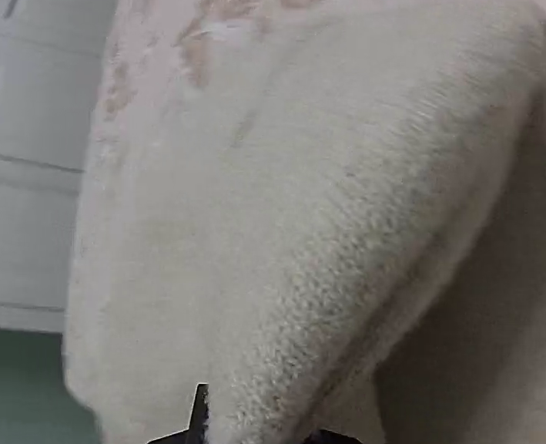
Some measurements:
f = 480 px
<question>Tell me how far it is between the spot at pixel 393,297 and the spot at pixel 42,246. Answer in m. Round it. Number only.</question>
<answer>1.26</answer>
<question>Let me know how far beyond the spot at pixel 237,428 the spot at pixel 58,359 sits along the viewing direction. Answer in m. Round it. Number only.</question>
<answer>1.46</answer>
<question>From the camera's point of view, is the spot at pixel 42,246 more than 2m away? Write 1 for yes and 0 for no.</question>
<answer>0</answer>
<question>From this vantage point, how far off is the spot at pixel 331,362 in m? Round it. Number only.</question>
<answer>0.09</answer>
<question>what depth is the spot at pixel 393,297 at
Answer in m. Round it. Number only.</question>
<answer>0.09</answer>
